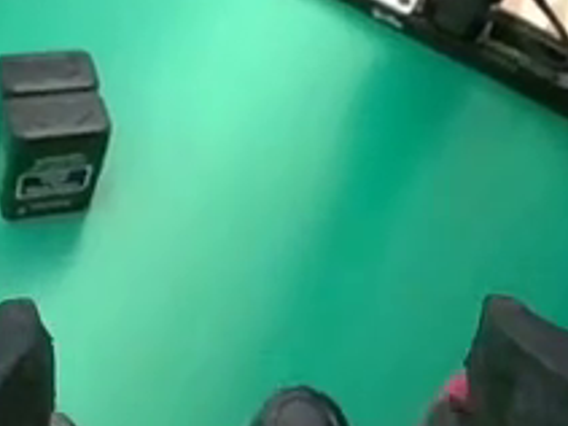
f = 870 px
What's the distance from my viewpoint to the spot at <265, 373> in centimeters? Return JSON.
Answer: {"estimate_cm": 52.5}
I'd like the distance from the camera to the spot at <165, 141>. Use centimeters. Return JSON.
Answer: {"estimate_cm": 60.0}
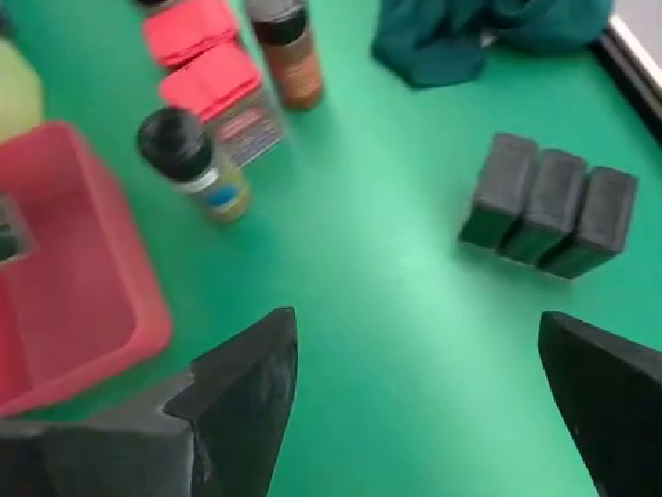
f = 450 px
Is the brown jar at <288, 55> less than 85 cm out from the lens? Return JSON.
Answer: {"estimate": true}
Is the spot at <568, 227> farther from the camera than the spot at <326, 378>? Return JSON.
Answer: {"estimate": false}
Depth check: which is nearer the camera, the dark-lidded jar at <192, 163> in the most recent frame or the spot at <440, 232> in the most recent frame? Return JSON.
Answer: {"estimate": "dark-lidded jar at <192, 163> in the most recent frame"}
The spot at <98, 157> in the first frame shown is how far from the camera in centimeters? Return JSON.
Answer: {"estimate_cm": 50.2}
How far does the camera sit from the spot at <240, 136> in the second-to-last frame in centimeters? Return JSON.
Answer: {"estimate_cm": 62.6}
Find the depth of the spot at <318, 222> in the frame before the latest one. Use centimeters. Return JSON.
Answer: {"estimate_cm": 60.6}
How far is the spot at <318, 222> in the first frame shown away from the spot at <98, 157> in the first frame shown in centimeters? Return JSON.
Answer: {"estimate_cm": 17.2}
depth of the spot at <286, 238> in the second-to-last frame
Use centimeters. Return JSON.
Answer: {"estimate_cm": 58.7}
